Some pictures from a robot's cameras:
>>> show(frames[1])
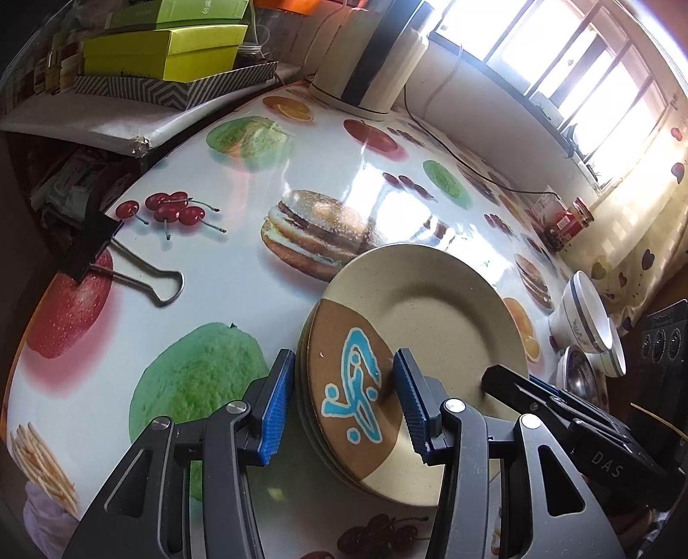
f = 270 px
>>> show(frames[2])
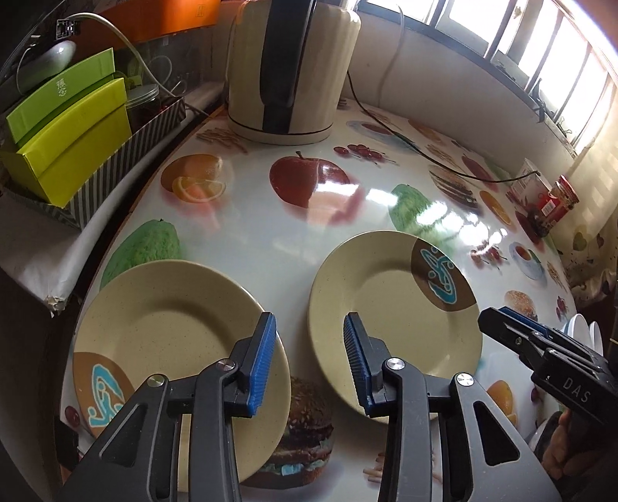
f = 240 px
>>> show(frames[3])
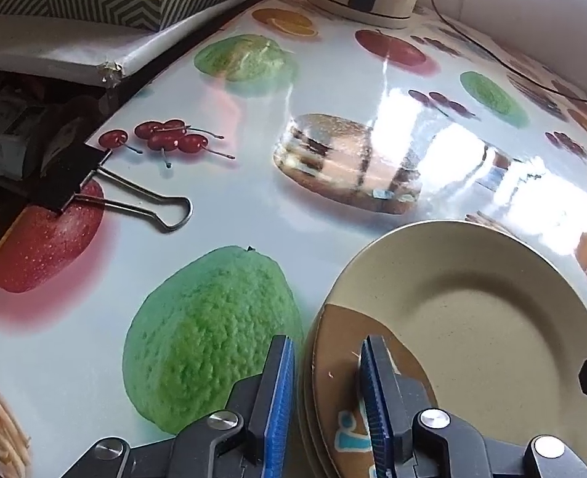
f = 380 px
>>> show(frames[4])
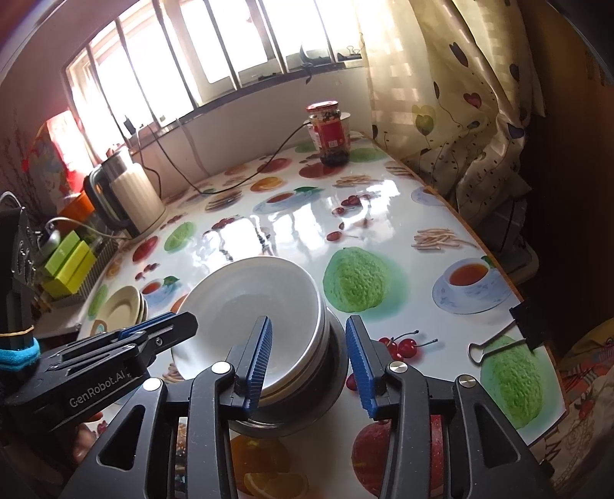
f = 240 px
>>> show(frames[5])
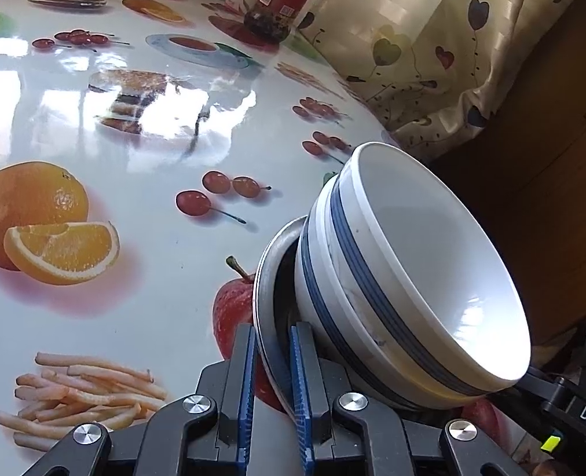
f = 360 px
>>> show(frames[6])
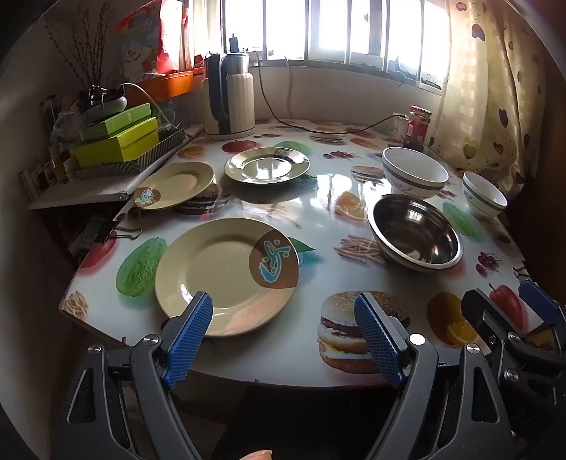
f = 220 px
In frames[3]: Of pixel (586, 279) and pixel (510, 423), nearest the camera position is pixel (510, 423).
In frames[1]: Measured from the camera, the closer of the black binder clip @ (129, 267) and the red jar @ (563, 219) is the black binder clip.
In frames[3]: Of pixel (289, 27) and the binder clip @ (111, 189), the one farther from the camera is pixel (289, 27).
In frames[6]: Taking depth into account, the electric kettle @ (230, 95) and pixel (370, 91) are 486 mm apart.
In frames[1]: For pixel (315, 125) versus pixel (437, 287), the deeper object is pixel (315, 125).
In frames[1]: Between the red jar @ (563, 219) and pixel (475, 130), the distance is 305 mm.
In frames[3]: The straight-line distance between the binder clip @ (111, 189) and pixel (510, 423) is 221 mm.
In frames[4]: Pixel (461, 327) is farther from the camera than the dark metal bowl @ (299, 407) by 43 mm.
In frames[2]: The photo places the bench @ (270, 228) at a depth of 189 mm.
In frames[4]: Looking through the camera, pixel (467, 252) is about 227 mm away.
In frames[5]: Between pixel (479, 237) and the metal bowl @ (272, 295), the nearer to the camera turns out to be the metal bowl @ (272, 295).
